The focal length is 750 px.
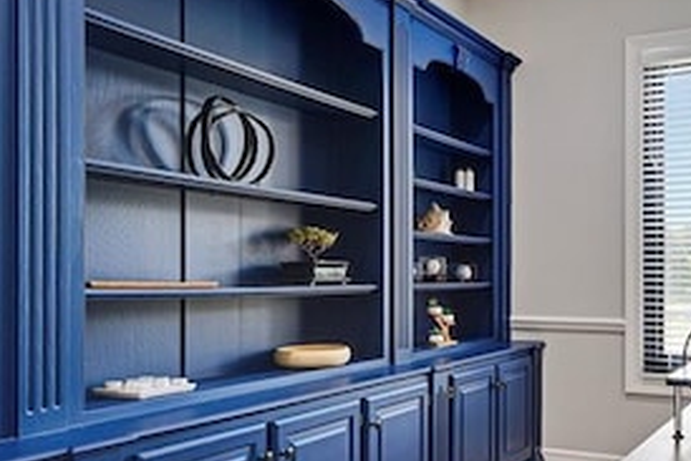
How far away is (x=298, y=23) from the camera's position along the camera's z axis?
3.45 metres

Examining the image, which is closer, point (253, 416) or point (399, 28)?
point (253, 416)

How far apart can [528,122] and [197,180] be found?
245cm

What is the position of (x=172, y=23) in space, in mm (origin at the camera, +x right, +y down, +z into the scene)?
(-582, -732, 2914)

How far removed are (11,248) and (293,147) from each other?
1.56 metres

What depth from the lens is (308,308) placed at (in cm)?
348

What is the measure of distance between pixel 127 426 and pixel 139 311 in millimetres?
664

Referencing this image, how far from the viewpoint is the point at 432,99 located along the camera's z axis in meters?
4.34

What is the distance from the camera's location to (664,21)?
3.95m

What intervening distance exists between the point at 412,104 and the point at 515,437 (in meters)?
1.87

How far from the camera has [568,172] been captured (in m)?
4.27

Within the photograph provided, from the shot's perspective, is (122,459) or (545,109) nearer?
(122,459)

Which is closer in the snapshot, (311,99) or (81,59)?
(81,59)

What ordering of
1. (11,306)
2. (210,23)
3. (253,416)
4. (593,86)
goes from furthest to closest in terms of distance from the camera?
(593,86)
(210,23)
(253,416)
(11,306)

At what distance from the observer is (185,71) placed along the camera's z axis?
2949mm

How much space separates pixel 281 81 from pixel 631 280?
2.26 metres

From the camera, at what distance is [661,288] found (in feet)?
12.9

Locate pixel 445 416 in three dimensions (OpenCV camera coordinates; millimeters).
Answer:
(467, 862, 3432)

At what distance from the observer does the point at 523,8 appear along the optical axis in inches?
177

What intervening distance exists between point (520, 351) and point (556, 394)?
0.46 meters

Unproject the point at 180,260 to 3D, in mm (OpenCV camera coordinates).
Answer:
(-564, 114, 2902)

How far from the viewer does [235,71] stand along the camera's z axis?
2.79 m

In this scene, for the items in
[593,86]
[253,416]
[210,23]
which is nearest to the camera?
[253,416]
